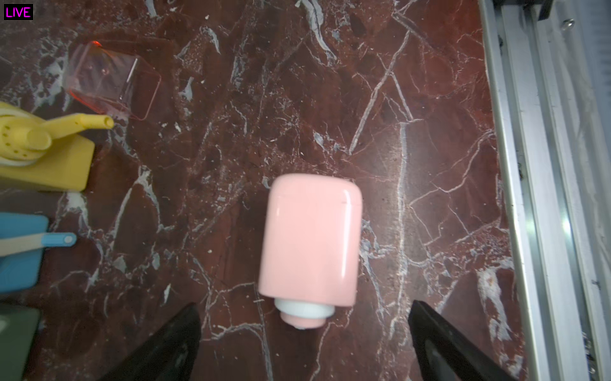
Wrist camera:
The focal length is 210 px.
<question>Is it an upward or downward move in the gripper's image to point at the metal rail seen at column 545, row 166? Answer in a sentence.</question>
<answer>To be aimed dead at the metal rail seen at column 545, row 166, I should move in my camera view up.</answer>
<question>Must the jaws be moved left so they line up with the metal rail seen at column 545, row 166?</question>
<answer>no</answer>
